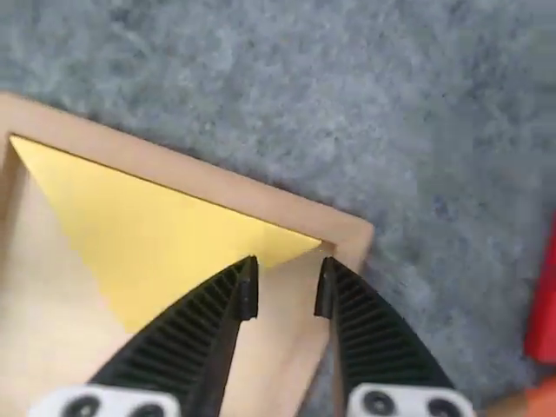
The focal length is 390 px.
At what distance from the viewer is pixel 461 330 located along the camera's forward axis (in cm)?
14.6

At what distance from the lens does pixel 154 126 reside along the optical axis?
129mm

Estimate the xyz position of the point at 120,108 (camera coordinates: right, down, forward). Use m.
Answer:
(-0.050, -0.031, 0.129)

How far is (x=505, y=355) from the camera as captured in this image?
0.15 metres

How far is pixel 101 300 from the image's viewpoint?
137 millimetres

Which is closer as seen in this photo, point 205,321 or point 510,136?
point 205,321

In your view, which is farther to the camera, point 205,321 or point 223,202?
point 223,202

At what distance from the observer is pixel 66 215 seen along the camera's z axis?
124 mm

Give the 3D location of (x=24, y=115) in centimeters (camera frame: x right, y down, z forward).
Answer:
(-7.6, -2.7, 12.2)

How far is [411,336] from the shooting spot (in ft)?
0.30

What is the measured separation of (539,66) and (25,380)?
0.21 meters

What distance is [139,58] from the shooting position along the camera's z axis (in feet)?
0.41

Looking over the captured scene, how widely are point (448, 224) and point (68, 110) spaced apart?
0.435 ft

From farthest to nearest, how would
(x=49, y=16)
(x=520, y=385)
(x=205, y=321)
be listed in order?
(x=520, y=385) > (x=49, y=16) > (x=205, y=321)

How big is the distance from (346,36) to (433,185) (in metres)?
0.06

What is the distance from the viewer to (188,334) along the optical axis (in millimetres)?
90

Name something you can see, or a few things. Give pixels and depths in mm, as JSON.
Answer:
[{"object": "wall", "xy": [217, 178], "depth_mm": 125}]

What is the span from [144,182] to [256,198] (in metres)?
0.04
